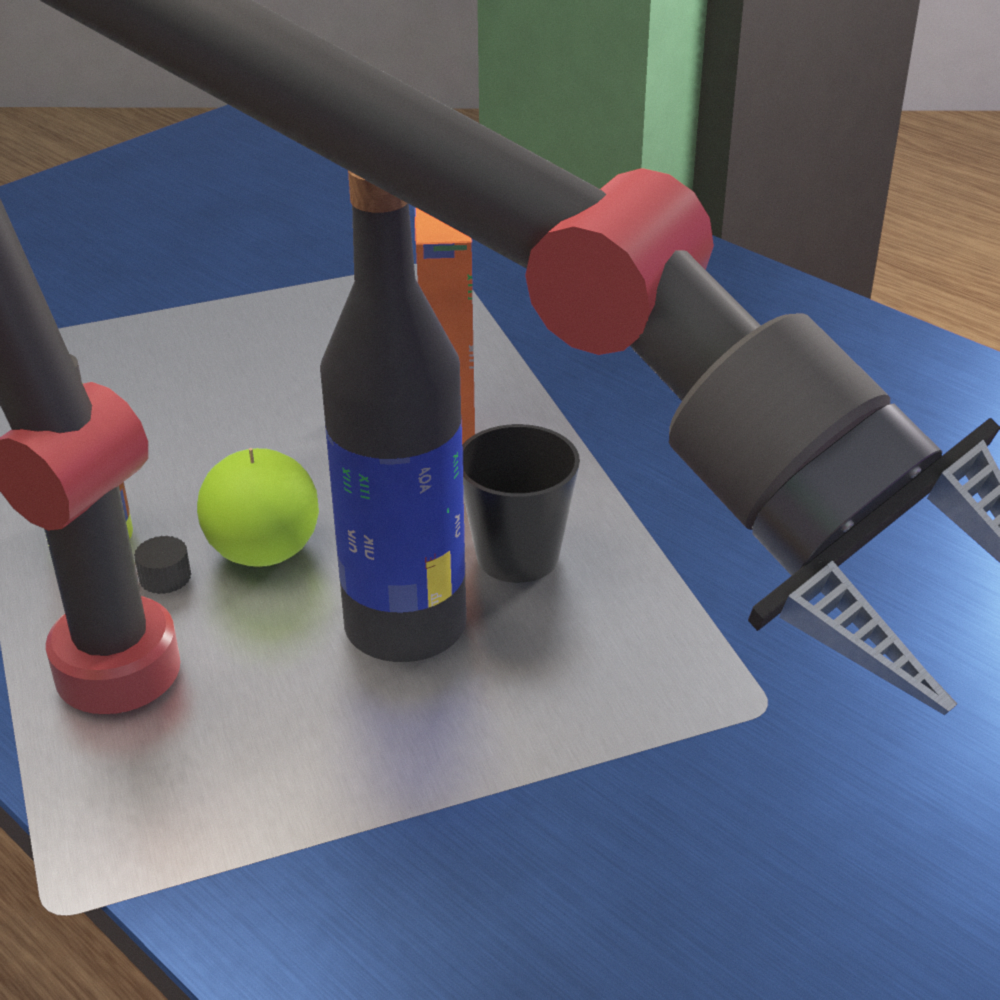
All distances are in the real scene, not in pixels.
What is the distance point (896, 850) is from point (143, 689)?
0.425 metres

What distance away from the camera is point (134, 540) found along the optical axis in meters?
0.986

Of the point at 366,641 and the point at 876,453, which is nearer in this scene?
the point at 876,453

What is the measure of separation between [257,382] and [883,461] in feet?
2.226

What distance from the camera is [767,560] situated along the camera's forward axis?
0.966m

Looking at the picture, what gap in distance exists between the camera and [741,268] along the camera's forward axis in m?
1.276

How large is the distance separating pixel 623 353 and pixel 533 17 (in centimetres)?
92.3

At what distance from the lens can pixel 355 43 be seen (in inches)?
125.39

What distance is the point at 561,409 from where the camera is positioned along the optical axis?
3.630 ft

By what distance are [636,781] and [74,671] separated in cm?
32.1

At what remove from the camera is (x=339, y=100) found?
60.0 centimetres

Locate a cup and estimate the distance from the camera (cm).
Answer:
(522, 520), 90.8 cm

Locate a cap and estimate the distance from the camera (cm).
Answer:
(162,564), 93.3 cm

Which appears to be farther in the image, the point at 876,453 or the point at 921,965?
the point at 921,965

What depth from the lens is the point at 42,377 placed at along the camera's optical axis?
0.748 m

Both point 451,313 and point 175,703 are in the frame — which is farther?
point 451,313

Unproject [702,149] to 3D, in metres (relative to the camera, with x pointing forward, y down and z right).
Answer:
(1.979, -0.466, 0.269)

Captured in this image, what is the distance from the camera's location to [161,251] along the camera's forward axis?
130.7 centimetres

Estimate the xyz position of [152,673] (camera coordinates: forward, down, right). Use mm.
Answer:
(852, 99, -199)
